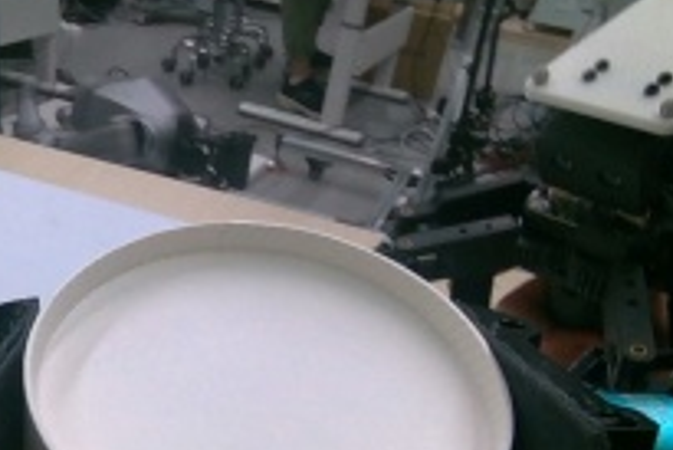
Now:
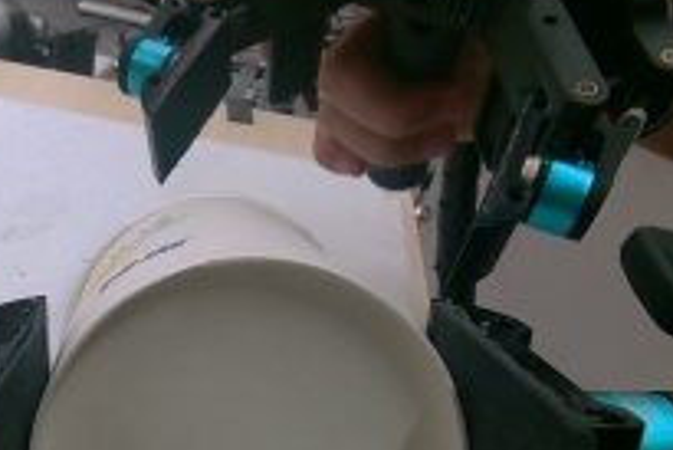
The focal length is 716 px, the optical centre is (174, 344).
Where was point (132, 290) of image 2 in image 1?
moved
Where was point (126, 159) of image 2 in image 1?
hidden
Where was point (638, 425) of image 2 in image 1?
on the gripper
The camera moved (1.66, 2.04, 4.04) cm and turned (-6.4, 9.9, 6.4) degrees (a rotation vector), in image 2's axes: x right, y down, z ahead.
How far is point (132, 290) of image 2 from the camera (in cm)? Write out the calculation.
Same point in image 1: it moved, so can't triangulate
Estimated depth ≈ 8.4 cm
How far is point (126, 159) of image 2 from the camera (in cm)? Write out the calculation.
Same point in image 1: hidden, so can't triangulate
Estimated depth ≈ 45.3 cm
